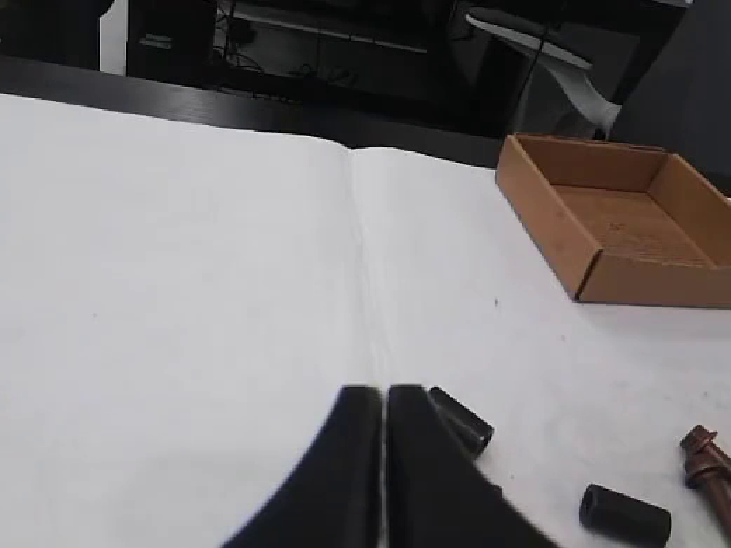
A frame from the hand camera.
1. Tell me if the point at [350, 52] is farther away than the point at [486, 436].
Yes
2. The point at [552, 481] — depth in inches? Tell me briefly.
Somewhere near 12.5 in.
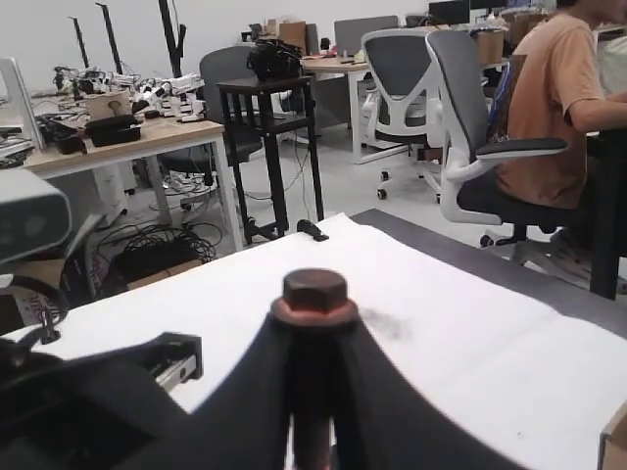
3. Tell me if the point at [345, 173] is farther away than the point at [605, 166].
Yes
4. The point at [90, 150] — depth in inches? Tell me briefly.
Somewhere near 63.2 in.
